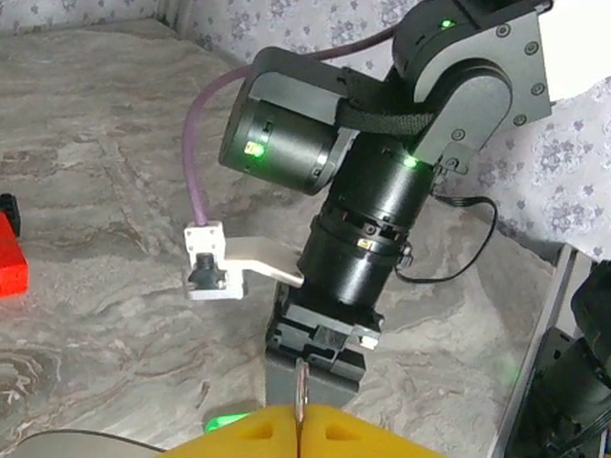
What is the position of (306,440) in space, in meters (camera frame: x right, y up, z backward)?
(0.000, -0.030, -0.076)

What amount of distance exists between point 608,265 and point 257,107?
1.046 ft

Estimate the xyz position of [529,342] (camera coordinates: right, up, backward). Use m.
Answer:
(0.229, -0.116, -0.560)

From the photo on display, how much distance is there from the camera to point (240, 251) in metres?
0.340

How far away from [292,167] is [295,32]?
622 millimetres

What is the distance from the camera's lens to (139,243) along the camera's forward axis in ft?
1.561

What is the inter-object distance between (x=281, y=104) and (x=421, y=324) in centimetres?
31.2

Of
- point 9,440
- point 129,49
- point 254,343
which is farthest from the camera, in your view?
point 129,49

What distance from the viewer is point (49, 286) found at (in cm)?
40.7

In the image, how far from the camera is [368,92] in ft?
0.986

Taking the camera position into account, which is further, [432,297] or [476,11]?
[432,297]

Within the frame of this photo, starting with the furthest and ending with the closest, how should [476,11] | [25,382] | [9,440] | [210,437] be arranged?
1. [25,382]
2. [9,440]
3. [476,11]
4. [210,437]

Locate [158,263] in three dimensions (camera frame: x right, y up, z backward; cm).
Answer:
(-12.6, -2.9, -46.6)

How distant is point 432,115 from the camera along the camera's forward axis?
0.265 meters

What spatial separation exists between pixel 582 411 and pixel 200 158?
44.5 centimetres

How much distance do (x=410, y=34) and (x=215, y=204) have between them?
31.4 centimetres

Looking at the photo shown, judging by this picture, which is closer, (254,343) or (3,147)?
(254,343)

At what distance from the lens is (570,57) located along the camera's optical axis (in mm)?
261

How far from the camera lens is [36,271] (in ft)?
1.360

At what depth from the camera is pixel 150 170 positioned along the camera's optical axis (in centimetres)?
56.2

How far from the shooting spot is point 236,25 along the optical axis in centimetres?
89.8

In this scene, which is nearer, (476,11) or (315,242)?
(476,11)

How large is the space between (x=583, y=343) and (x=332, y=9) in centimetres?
58.0
